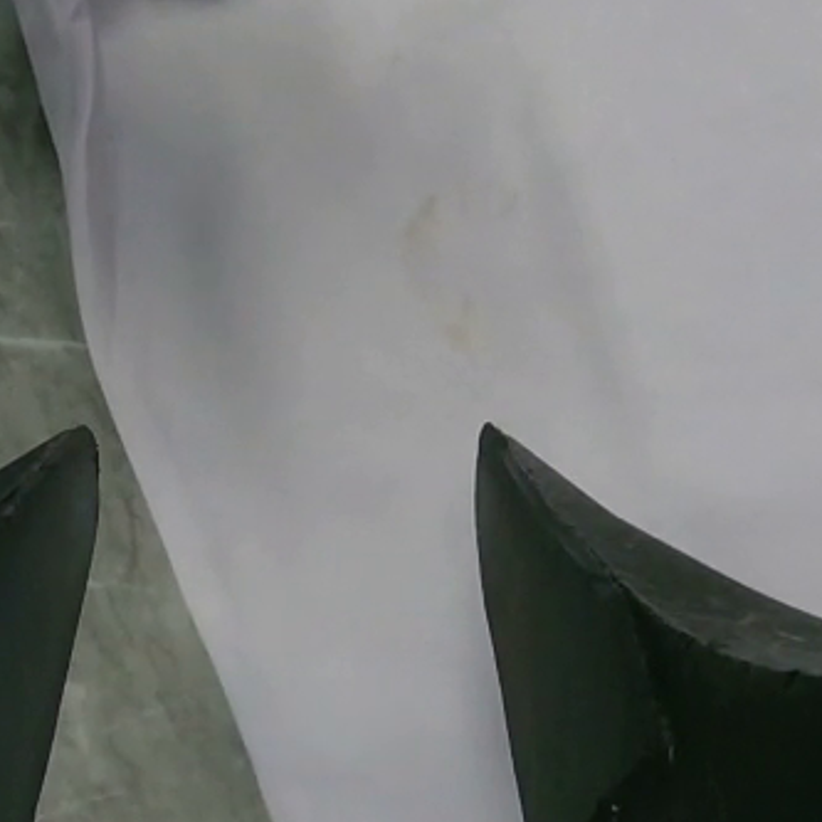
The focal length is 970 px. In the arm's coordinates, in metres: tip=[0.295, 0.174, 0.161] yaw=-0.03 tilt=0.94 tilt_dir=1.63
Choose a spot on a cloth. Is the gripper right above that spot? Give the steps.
Cloth: at (588, 99)
Spot straight below the gripper: (367, 426)
Gap right in the picture ≈ 0.067 m
Gap up in the picture ≈ 0.098 m
Picture right, in the arm's axes = (cos(yaw), sin(yaw)) = (cos(-0.03), sin(-0.03)) = (1.000, -0.030)
Picture up, in the arm's axes = (-sin(yaw), cos(yaw)) = (0.030, 1.000)
Move = gap right × picture right + gap up × picture up = 0.067 × (1.000, -0.030) + 0.098 × (0.030, 1.000) = (0.070, 0.096) m
New position = tip + move = (0.295, 0.174) + (0.070, 0.096) = (0.365, 0.270) m
Length of the move = √(0.070² + 0.096²) = 0.119 m
Lined up (within 0.02 m)? 0.119 ≥ 0.02, so no
